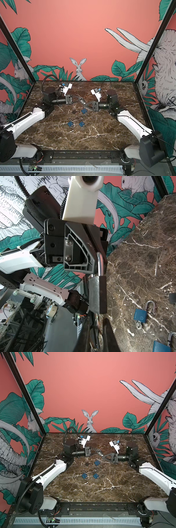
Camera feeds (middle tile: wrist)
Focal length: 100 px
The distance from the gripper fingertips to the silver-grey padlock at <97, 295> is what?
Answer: 3.3 cm
